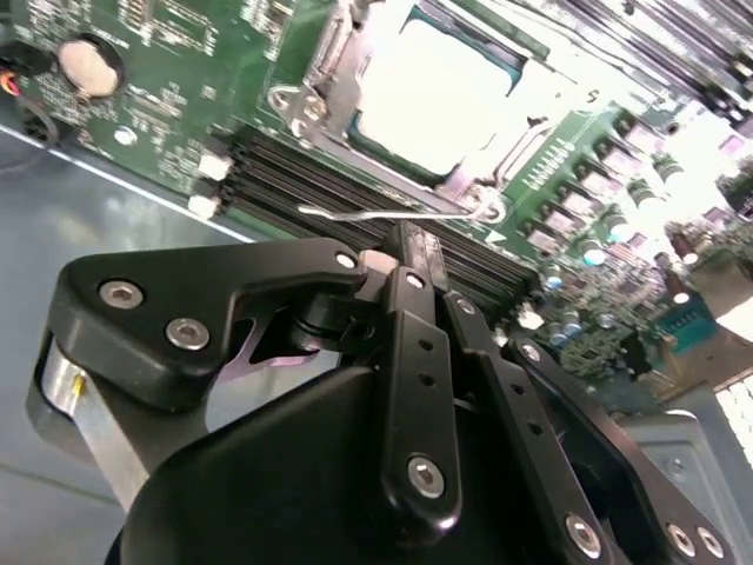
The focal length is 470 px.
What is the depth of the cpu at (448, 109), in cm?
16.2
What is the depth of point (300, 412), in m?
0.075
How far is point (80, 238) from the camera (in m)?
0.173
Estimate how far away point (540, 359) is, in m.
0.121
